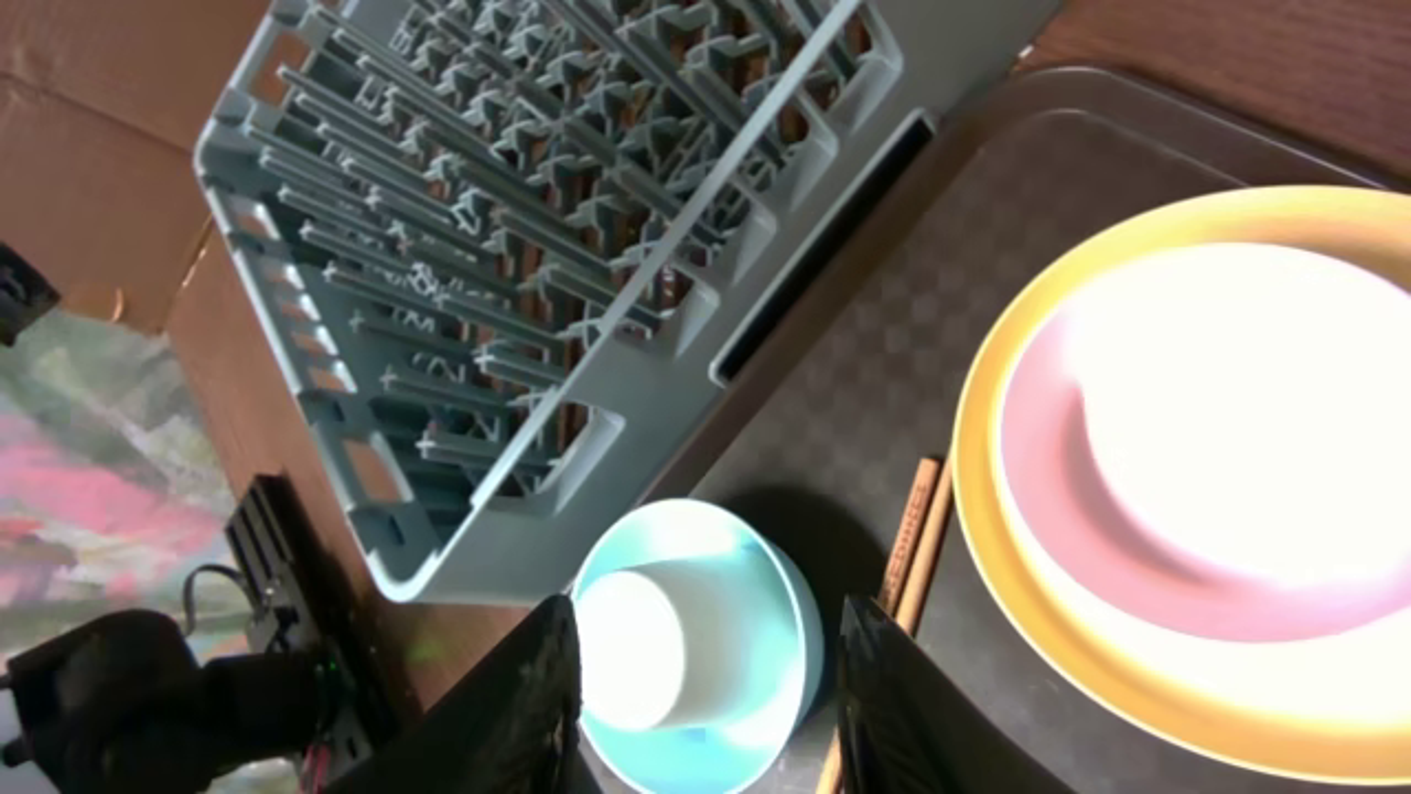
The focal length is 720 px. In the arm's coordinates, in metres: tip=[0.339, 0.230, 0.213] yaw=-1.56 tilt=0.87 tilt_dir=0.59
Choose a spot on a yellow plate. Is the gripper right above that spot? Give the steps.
Yellow plate: pixel (1290, 709)
Spot straight below the gripper: (1002, 614)
Offset right in the picture ≈ 0.080 m
Offset up in the picture ≈ -0.027 m
Picture right, in the arm's axes = (cos(yaw), sin(yaw)) = (cos(-1.56), sin(-1.56)) = (0.011, -1.000)
Picture up, in the arm's axes = (-sin(yaw), cos(yaw)) = (1.000, 0.011)
Move = offset right * picture right + offset up * picture up = 0.080 * (0.011, -1.000) + (-0.027) * (1.000, 0.011) = (-0.026, -0.080) m
Target = tip + move = (0.339, 0.230) + (-0.026, -0.080) = (0.313, 0.150) m
Distance to move = sqrt((-0.026)^2 + (-0.080)^2) = 0.084 m
Lined up (within 0.02 m)? 0.084 >= 0.02, so no
